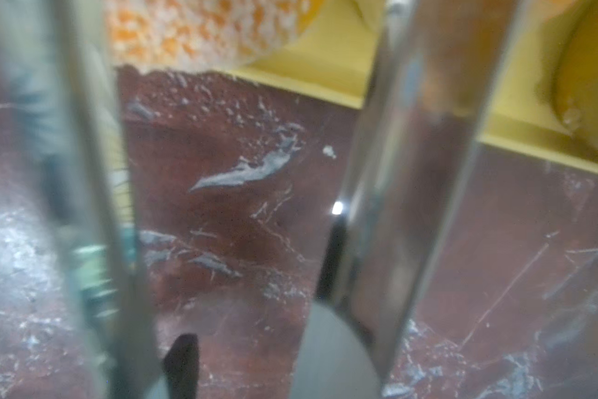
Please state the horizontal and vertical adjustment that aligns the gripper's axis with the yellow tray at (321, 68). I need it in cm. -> right: 2.0, up: 7.2
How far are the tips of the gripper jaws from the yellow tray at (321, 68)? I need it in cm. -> 8.3
